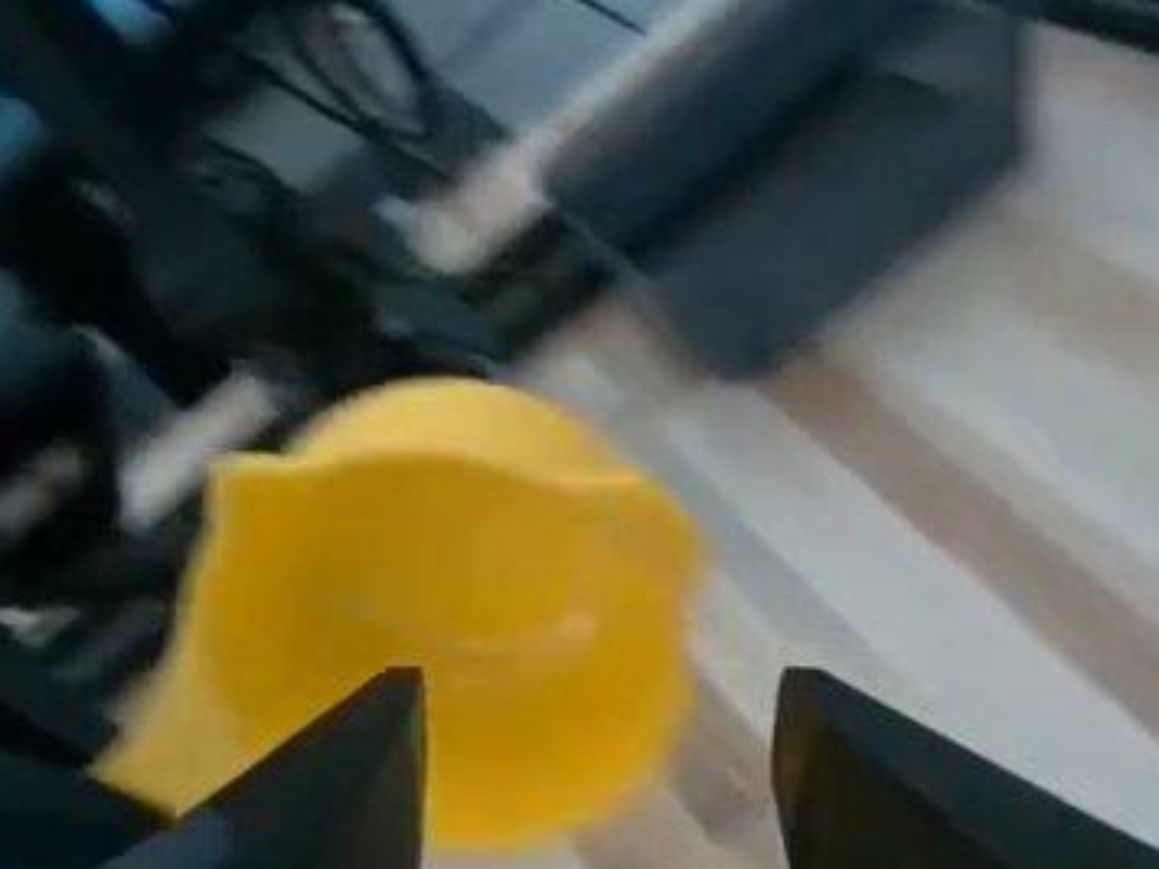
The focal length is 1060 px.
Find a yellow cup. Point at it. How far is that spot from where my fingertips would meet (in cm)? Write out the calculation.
Where the fingertips would meet: at (613, 721), depth ≈ 10.9 cm
Yellow cup: at (448, 543), depth ≈ 14.6 cm
Ahead = object depth − fingertip depth = 14.6 − 10.9 = 3.7 cm
Right of the fingertips ≈ -1.9 cm
Down from the fingertips ≈ -1.8 cm
Straight-line distance = √(ahead² + right² + down²) = √(3.7² + (-1.9)² + (-1.8)²) = 4.5 cm
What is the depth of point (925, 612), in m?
0.376
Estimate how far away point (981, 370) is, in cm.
41.8
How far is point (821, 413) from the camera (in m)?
0.446
